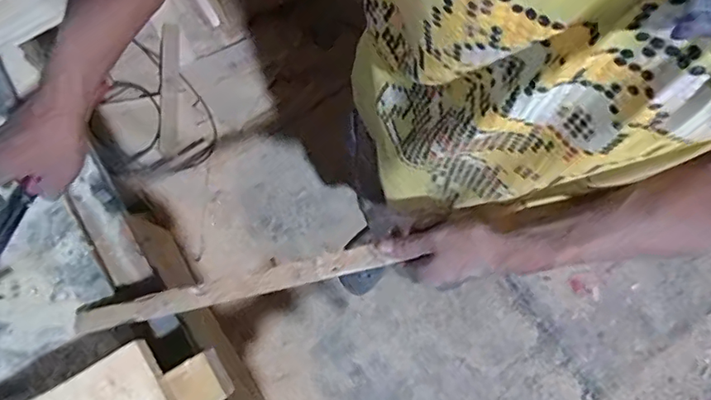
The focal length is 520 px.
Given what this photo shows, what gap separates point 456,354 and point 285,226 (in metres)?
0.570

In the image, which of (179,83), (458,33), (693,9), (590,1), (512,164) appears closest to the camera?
(693,9)

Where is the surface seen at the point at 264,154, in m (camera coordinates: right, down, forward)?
(-0.254, -0.125, 1.433)

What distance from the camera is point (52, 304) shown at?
0.599 meters

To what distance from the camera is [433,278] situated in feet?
1.689

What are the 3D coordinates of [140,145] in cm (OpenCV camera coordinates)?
(-52.6, -13.4, 125.7)

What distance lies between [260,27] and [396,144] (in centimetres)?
103.5

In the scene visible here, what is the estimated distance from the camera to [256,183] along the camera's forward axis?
55.73 inches

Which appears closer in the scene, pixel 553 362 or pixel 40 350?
pixel 40 350

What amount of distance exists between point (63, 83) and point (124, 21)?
0.079m

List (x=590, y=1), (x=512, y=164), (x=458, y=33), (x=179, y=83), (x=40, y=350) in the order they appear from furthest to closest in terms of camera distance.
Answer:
1. (x=179, y=83)
2. (x=40, y=350)
3. (x=512, y=164)
4. (x=458, y=33)
5. (x=590, y=1)

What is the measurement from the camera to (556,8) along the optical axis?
0.232 m

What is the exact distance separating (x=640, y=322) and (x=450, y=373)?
1.748ft

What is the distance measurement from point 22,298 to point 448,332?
103.1cm

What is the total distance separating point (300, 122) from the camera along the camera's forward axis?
4.817 ft

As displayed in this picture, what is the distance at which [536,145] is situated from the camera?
0.359m

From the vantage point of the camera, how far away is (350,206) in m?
1.420

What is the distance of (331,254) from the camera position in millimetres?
1386

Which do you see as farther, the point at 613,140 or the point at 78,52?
the point at 78,52

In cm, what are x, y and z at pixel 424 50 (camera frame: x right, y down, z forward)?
(4.5, -9.8, 33.5)

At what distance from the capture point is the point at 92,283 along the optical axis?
0.603 m

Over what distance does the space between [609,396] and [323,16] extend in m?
1.271

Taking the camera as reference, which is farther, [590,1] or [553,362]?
[553,362]
